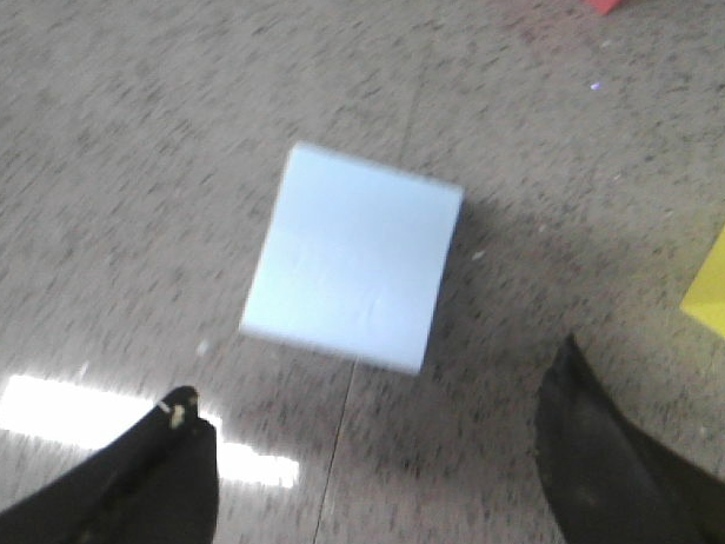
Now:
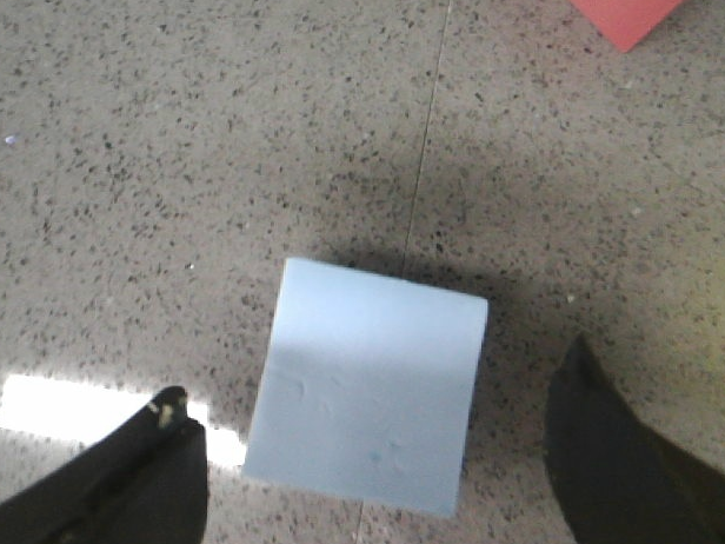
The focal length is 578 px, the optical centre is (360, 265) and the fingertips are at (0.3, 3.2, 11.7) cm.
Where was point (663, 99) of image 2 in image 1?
[634, 58]
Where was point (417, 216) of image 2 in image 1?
[408, 148]
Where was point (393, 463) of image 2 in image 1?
[371, 317]
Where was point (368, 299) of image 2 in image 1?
[360, 188]
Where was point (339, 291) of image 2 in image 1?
[335, 180]
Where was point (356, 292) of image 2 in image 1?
[349, 182]
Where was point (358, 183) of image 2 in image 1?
[358, 116]
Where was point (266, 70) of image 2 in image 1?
[288, 11]
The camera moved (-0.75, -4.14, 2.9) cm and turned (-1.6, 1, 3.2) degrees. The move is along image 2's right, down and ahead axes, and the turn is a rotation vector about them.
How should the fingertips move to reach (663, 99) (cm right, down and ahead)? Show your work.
In image 1: (634, 58)
Lens distortion: small
Corrected for the turn = (634, 58) rotated by (1.6, -1, -3.2) degrees = (612, 27)
Parallax in y = 27 − 99 = -72 px
Pixels from centre = 27 − 265 = -238 px
Depth = (focal length × move down − pixels from centre × move ahead) ÷ parallax = (578 × (-4.14) − (-238) × 2.9) ÷ (-72) = (-2392.92 − (-690.2)) ÷ (-72) = -1702.72 ÷ (-72) = 23.6 cm
Right of the camera ≈ 12.2 cm
Down from the camera ≈ -6.7 cm
From the fingertips = (right, down, depth) − fingertips = (12.2, -6.7, 23.6) − (0.3, 3.2, 11.7) = (11.9, -9.9, 11.9) cm
If I closed now, would that point be between the fingertips? no
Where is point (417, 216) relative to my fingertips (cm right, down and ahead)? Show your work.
In image 1: (408, 148)
Lens distortion: small
Corrected for the turn = (408, 148) rotated by (1.6, -1, -3.2) degrees = (391, 129)
Parallax in y = 129 − 216 = -87 px
Pixels from centre = 129 − 265 = -136 px
Depth = (focal length × move down − pixels from centre × move ahead) ÷ parallax = (578 × (-4.14) − (-136) × 2.9) ÷ (-87) = (-2392.92 − (-394.4)) ÷ (-87) = -1998.52 ÷ (-87) = 23.0 cm
Right of the camera = (x − centre x) × depth ÷ focal length = (417 − 360) × 23.0 ÷ 578 = 2.3 cm
Down from the camera = (y − centre y) × depth ÷ focal length = (216 − 265) × 23.0 ÷ 578 = -1.9 cm
From the fingertips = (right, down, depth) − fingertips = (2.3, -1.9, 23.0) − (0.3, 3.2, 11.7) = (2.0, -5.1, 11.3) cm
If I closed now, would that point be between the fingertips? no
